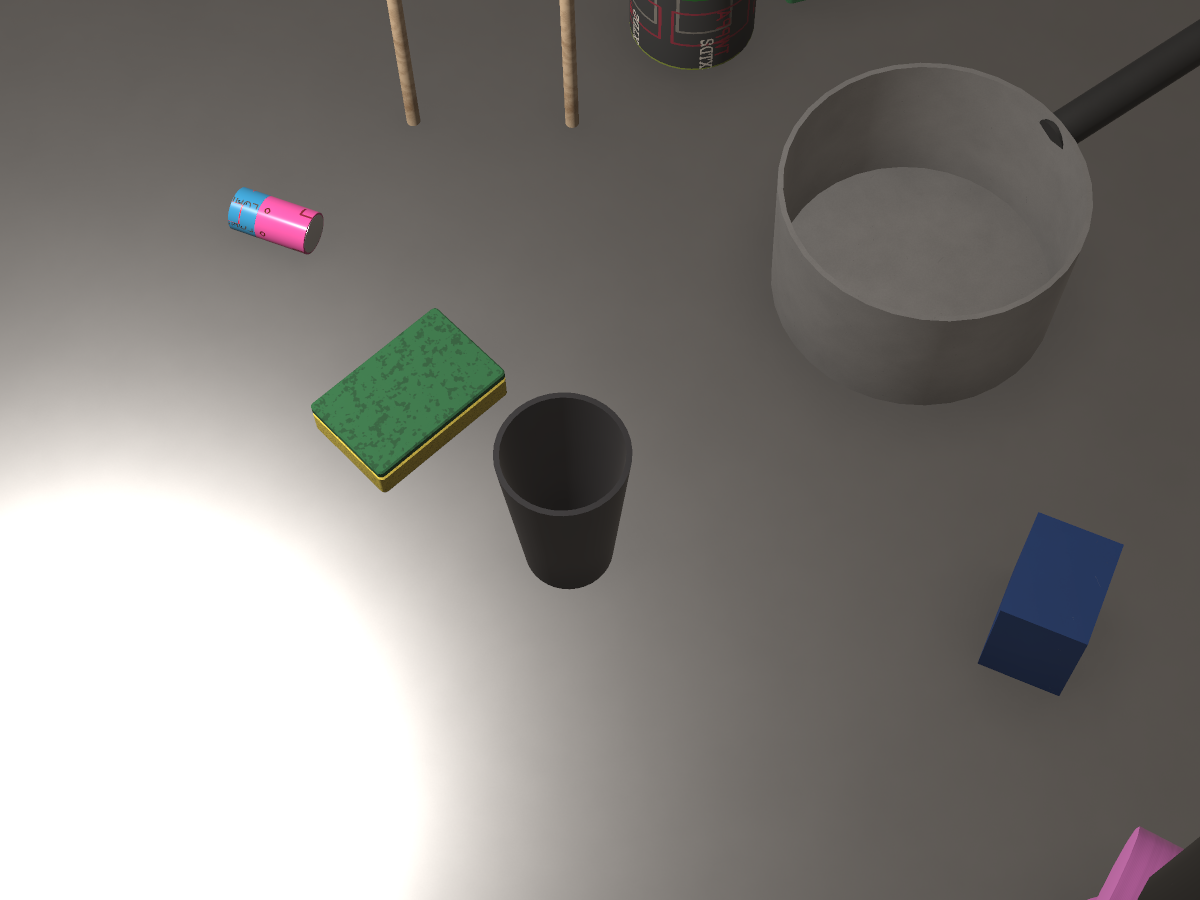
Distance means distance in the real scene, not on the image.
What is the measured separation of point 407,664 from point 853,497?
26.1 cm

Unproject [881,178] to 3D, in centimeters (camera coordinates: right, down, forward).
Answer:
(16.9, -16.3, 116.2)

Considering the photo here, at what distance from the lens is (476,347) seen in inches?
42.77

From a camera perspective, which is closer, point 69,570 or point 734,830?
point 734,830

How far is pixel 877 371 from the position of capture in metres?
1.069

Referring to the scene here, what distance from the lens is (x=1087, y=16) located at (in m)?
1.222

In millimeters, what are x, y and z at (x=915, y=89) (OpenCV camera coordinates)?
(180, -205, 1103)

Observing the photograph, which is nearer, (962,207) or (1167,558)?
(1167,558)

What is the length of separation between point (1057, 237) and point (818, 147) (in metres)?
0.146

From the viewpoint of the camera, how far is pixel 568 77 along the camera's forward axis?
3.755ft

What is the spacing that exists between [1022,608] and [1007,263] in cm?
25.8

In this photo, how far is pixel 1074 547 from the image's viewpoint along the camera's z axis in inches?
38.31

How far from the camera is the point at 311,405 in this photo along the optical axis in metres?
1.071

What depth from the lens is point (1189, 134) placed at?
3.867ft

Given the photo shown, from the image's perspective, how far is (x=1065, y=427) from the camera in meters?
1.086

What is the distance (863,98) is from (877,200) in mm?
76

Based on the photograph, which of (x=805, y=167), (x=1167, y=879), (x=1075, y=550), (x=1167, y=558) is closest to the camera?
(x=1167, y=879)
